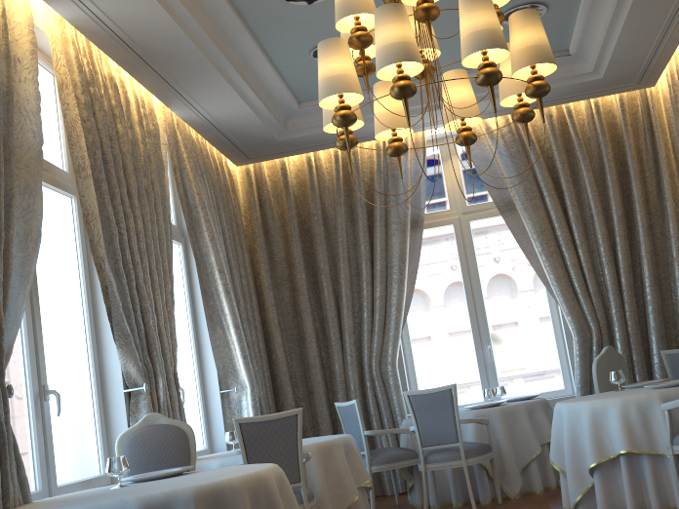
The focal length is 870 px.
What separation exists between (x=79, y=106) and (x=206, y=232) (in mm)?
2392

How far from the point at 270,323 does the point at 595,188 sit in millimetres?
4009

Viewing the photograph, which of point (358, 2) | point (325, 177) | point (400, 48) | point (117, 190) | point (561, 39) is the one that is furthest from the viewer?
point (325, 177)

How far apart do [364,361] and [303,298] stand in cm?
101

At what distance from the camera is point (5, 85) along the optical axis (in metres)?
5.40

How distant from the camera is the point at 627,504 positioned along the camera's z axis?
19.8 ft

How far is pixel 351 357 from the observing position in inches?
385

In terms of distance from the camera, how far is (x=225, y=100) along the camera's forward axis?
325 inches

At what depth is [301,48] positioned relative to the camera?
794 cm

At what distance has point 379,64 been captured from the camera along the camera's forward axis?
14.9 ft

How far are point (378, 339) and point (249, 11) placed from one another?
4151mm

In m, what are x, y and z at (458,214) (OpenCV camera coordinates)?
(1.43, -0.49, 10.37)

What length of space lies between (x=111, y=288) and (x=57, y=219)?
3.16ft

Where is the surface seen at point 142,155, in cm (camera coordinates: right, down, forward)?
(-168, -85, 747)

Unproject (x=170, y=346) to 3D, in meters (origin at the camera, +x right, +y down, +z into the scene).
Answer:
(-1.36, 0.74, 6.99)

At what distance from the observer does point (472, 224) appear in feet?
55.1

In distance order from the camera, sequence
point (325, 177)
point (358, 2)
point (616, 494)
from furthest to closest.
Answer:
point (325, 177), point (616, 494), point (358, 2)

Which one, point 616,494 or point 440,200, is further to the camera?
point 440,200

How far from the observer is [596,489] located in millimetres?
6211

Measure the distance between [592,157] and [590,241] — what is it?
101 centimetres

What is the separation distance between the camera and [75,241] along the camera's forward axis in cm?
672

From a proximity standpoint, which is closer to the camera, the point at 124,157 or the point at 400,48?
the point at 400,48

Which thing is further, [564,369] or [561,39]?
[564,369]
